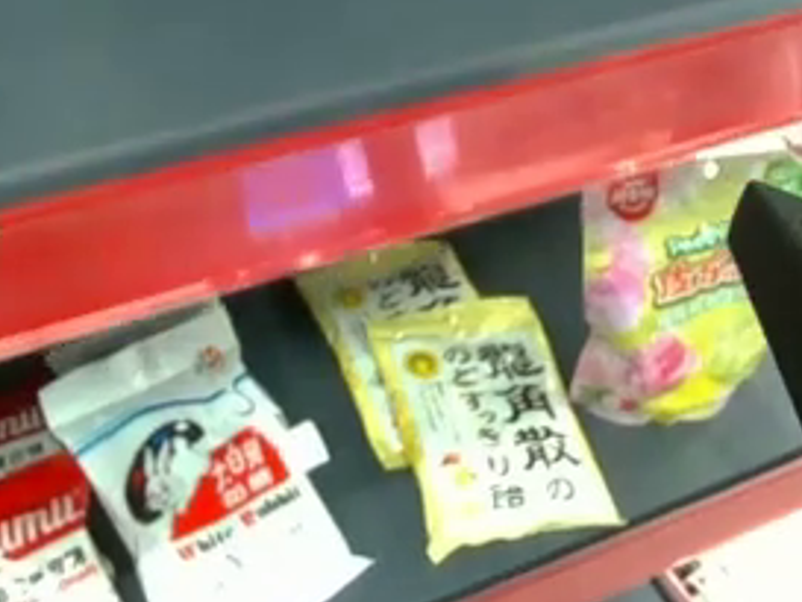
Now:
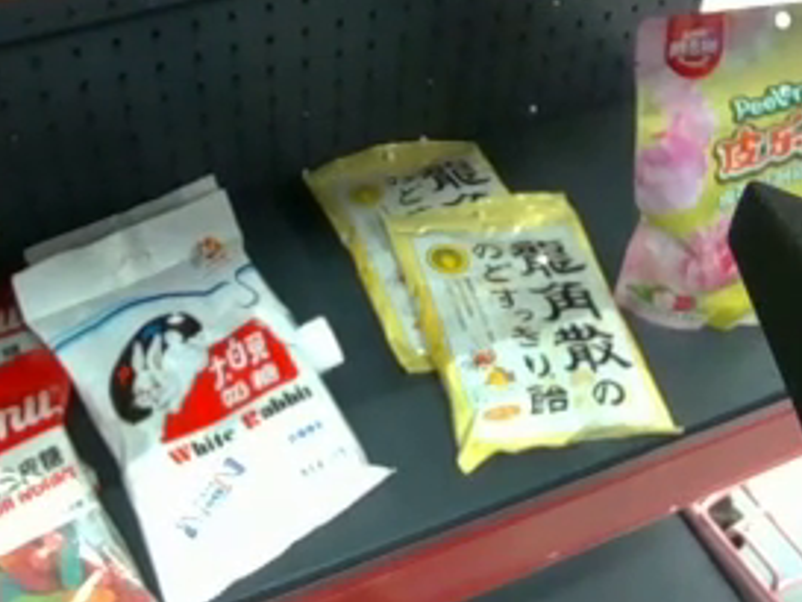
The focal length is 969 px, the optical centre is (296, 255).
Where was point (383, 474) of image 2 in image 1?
[365, 563]
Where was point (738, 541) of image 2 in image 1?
[697, 597]
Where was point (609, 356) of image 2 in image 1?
[562, 455]
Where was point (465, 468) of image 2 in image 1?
[435, 559]
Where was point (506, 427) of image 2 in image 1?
[470, 522]
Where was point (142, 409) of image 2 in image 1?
[153, 511]
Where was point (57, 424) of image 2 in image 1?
[80, 526]
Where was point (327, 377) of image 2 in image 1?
[314, 476]
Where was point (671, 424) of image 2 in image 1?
[616, 516]
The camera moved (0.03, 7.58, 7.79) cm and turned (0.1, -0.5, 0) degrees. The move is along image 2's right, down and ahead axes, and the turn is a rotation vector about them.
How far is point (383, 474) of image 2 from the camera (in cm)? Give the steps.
In image 1: (365, 563)
Lens distortion: small
Corrected for the turn = (365, 563) rotated by (-0.1, 0.5, 0) degrees = (374, 565)
Shift in y = 565 - 474 = 91 px
Pixels from centre = 565 - 255 = 310 px
Depth = (focal length * move down - pixels from centre * move ahead) / shift = (969 * 7.58 - 310 * 7.79) / 91 = (7345.02 - 2414.9) / 91 = 4930.12 / 91 = 54.2 cm
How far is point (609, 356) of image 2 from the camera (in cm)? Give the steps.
In image 1: (562, 455)
Lens distortion: small
Corrected for the turn = (562, 455) rotated by (-0.1, 0.5, 0) degrees = (571, 457)
Shift in y = 457 - 356 = 101 px
Pixels from centre = 457 - 255 = 202 px
Depth = (focal length * move down - pixels from centre * move ahead) / shift = (969 * 7.58 - 202 * 7.79) / 101 = (7345.02 - 1573.58) / 101 = 5771.44 / 101 = 57.1 cm
